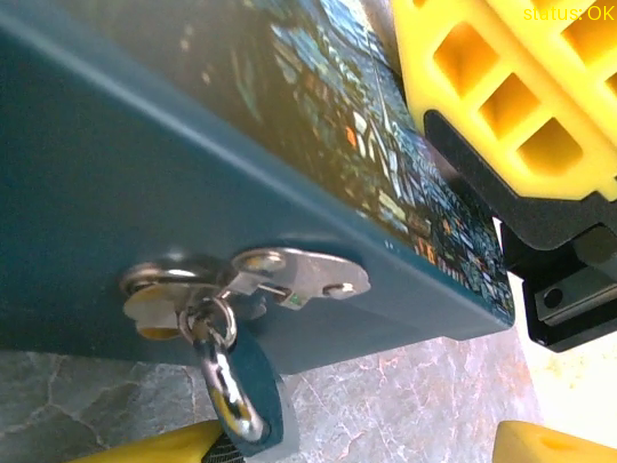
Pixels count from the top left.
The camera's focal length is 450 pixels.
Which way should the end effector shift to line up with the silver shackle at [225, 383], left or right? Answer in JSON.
{"value": "left"}
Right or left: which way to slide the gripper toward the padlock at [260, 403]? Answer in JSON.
{"value": "left"}
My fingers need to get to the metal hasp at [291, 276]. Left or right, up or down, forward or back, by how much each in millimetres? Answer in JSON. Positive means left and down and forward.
{"left_mm": 10, "down_mm": -46, "forward_mm": -16}
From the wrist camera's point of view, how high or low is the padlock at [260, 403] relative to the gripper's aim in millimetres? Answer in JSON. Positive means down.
{"down_mm": -23}
